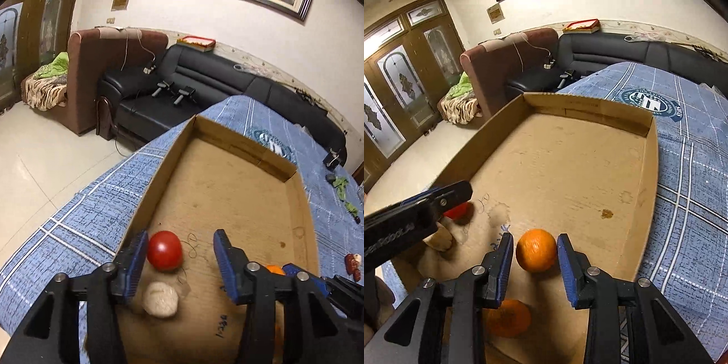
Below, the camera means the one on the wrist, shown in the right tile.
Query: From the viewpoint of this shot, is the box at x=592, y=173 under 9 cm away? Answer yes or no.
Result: no
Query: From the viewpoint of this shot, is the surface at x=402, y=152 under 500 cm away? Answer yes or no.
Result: yes
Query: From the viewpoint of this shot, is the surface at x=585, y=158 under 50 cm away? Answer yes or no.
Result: yes
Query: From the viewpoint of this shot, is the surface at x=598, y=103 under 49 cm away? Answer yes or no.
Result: yes
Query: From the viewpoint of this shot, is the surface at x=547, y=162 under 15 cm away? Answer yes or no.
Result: no
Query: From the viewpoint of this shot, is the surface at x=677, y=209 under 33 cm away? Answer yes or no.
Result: yes
